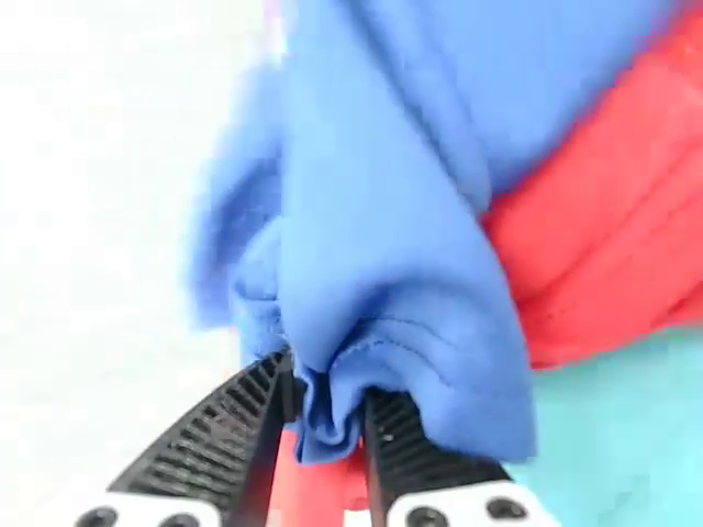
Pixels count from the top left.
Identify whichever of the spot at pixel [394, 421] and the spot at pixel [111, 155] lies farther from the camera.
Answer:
The spot at pixel [111, 155]
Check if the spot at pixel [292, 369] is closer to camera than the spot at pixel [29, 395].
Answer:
Yes
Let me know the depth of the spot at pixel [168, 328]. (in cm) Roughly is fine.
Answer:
19 centimetres
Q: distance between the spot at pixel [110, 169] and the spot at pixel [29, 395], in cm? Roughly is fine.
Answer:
10 centimetres
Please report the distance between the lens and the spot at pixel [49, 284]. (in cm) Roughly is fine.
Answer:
19 centimetres
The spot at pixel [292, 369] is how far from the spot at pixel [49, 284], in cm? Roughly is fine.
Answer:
13 centimetres
